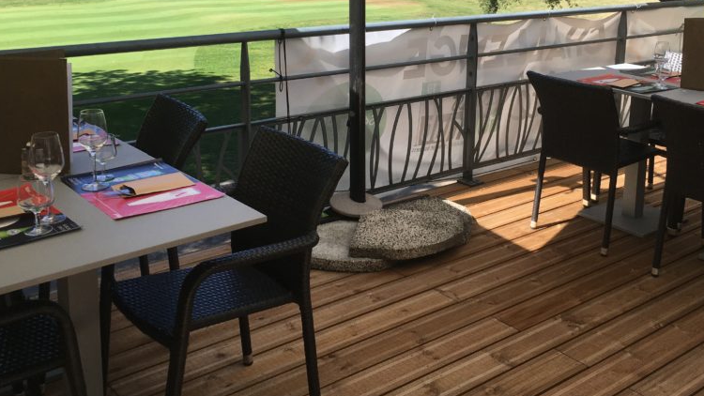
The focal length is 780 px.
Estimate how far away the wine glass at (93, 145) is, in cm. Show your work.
Endpoints: (93, 108), (93, 191)
Physical size ≈ 23.6 cm
Size in pixels = 191 − 108 = 83 px
Distance = focal length × physical size ÷ size in pixels = 780 × 23.6 ÷ 83 = 221.8 cm
